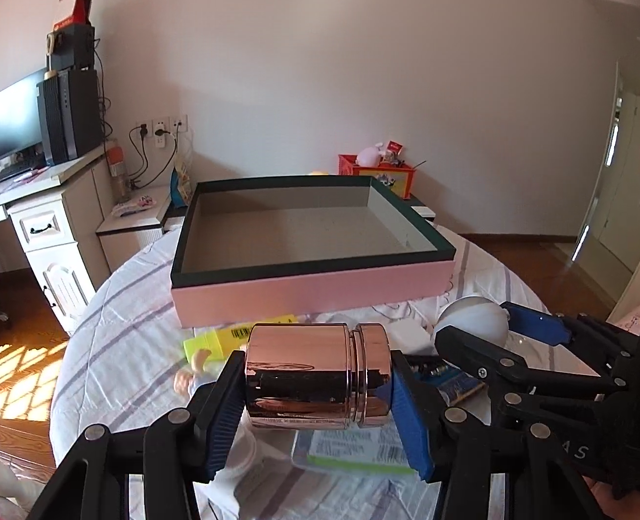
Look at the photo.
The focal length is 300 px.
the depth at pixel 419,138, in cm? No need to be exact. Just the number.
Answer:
148
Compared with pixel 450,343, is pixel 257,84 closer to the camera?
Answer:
No
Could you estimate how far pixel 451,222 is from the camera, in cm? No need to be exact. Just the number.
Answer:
184
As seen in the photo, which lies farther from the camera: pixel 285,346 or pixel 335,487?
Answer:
pixel 335,487
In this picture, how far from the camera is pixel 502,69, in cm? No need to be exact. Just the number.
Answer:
132
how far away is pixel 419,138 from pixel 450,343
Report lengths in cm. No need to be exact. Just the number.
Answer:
158
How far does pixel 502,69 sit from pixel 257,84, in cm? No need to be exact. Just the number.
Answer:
145
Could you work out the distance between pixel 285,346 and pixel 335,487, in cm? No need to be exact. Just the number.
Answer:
12
